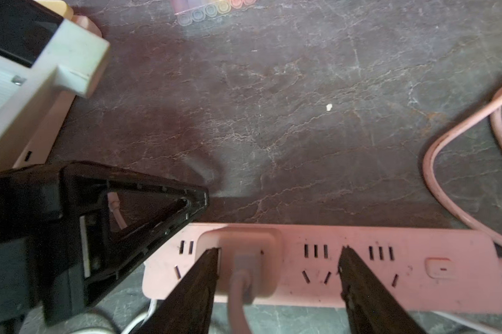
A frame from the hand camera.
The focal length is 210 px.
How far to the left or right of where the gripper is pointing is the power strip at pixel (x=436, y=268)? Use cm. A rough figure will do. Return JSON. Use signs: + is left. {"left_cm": -10}
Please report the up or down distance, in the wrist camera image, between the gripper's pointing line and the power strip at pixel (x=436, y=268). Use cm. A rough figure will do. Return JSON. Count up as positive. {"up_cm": -4}
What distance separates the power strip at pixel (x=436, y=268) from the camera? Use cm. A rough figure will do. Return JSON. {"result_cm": 13}
